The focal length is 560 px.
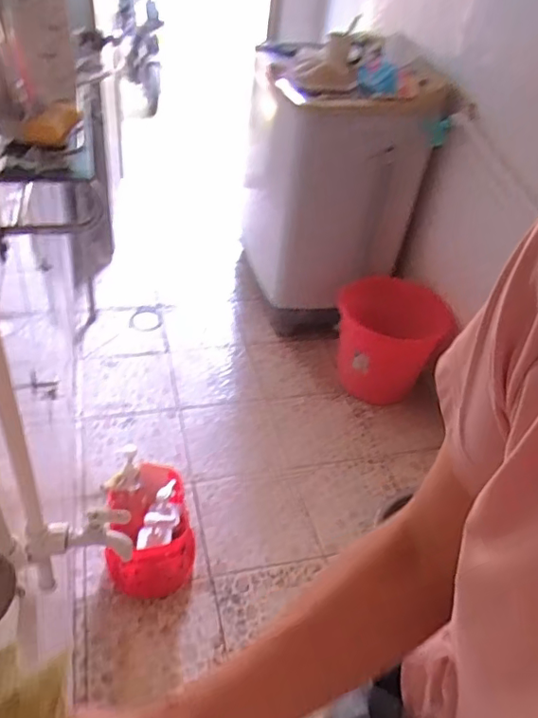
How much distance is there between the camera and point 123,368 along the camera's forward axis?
1.89 metres

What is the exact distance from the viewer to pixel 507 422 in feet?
0.81

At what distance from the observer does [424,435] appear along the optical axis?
5.735 ft

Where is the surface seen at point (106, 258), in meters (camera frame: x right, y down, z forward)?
(-0.689, -0.428, 2.373)

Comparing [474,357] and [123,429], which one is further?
[123,429]

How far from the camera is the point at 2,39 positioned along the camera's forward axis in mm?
708

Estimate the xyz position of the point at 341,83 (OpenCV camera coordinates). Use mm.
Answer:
(231, -878, 1786)

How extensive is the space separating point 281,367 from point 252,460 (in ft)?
1.40

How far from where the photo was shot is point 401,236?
6.054 ft

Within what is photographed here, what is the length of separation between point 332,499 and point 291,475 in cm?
13.7

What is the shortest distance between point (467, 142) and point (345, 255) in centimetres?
48.8

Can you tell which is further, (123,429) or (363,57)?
(363,57)

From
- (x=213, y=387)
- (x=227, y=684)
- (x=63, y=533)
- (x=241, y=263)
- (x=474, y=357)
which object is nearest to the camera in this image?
(x=474, y=357)

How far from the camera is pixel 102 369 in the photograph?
1.86m

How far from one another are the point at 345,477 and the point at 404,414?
1.073 ft

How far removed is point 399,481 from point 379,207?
848 millimetres

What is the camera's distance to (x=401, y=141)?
167.1 centimetres

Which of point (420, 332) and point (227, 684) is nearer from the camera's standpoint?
point (227, 684)

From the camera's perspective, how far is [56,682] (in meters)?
0.37

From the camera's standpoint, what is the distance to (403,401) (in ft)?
5.95

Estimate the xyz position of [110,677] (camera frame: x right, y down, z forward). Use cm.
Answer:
(-33.6, 67.5, 118.5)

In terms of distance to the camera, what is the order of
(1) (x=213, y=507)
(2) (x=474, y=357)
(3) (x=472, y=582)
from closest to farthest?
(3) (x=472, y=582), (2) (x=474, y=357), (1) (x=213, y=507)

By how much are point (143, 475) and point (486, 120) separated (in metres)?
1.41
